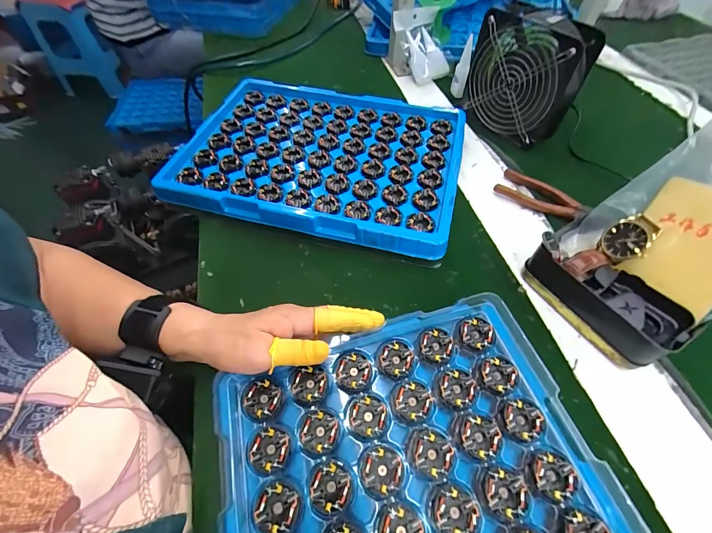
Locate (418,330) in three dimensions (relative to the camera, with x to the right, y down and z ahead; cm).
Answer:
(6.0, 6.1, 30.5)

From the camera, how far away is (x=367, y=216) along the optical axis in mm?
380

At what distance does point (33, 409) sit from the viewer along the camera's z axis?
0.162m

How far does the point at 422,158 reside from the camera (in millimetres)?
436

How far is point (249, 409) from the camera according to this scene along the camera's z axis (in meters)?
0.263

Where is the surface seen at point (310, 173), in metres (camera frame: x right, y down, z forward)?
(-0.060, -0.123, 0.418)

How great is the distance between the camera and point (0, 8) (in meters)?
1.732

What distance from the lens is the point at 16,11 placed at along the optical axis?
1713 mm

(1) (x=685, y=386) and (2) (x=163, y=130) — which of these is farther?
(2) (x=163, y=130)

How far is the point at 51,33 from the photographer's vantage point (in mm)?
1705

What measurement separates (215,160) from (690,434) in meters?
0.589

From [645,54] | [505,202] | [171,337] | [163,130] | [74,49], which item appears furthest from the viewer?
[74,49]

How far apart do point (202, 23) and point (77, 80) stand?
67.00 inches

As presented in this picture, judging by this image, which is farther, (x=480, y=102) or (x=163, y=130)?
(x=163, y=130)

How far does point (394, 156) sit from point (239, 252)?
242 millimetres

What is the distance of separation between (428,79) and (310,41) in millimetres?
314

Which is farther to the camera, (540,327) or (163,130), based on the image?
(163,130)

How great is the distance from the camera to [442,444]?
0.810 feet

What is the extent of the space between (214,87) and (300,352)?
62.3cm

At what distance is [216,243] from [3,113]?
2.355 meters

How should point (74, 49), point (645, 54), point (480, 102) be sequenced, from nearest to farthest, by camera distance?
point (480, 102) → point (645, 54) → point (74, 49)

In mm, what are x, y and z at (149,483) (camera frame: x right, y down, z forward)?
(-123, 130, 191)

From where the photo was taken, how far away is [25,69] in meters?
1.805
